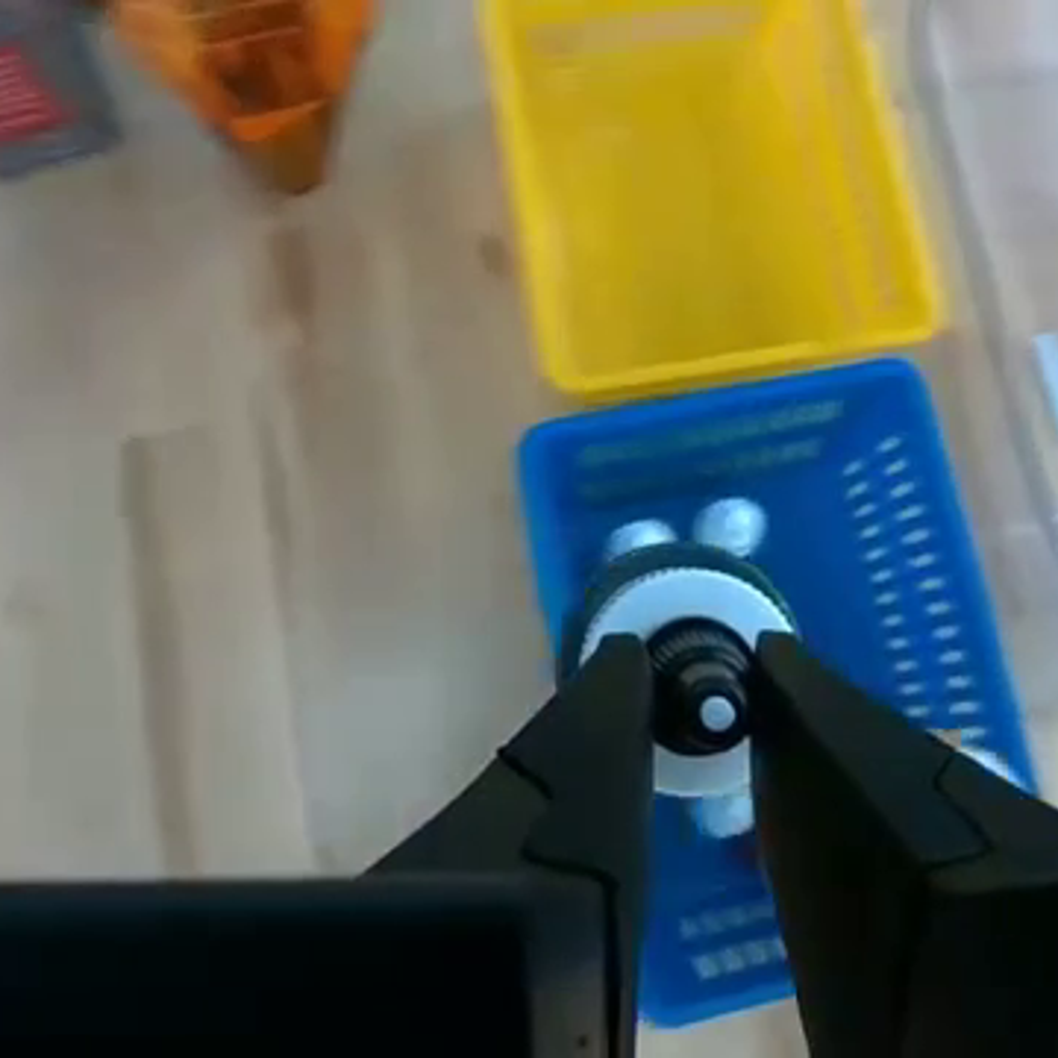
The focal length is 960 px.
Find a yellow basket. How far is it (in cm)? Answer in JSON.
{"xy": [727, 251], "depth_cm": 32.8}
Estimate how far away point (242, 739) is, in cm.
28.5
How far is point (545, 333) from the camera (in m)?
0.258
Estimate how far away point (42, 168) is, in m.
0.315
